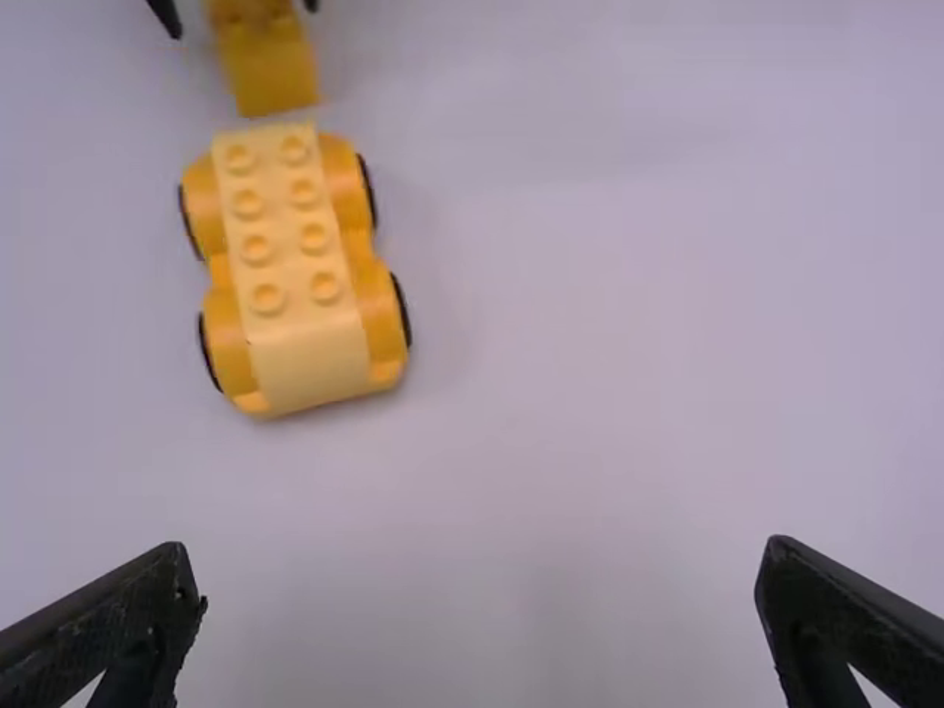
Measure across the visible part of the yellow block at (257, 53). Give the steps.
Actual span ≈ 3.3 cm
Edges: (220, 63), (309, 40)
Span in pixels = √((309 − 220)² + (63 − 40)²) = 92 px
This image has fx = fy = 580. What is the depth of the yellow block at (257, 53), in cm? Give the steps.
Depth = focal length × actual span / span in pixels = 580 × 3.3 / 92 = 20.8 cm
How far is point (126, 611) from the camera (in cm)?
7.7
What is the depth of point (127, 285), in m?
0.197
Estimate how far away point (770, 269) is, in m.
0.232
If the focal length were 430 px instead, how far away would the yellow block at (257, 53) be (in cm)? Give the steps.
Depth = focal length × actual span / span in pixels = 430 × 3.3 / 92 = 15.4 cm
